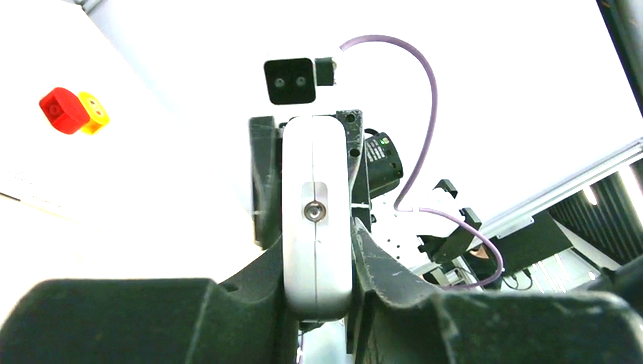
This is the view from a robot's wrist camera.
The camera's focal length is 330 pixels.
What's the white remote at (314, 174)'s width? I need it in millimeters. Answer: 18 mm.
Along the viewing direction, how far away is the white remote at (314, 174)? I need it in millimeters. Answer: 91 mm.
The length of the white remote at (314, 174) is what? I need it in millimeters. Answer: 56 mm.
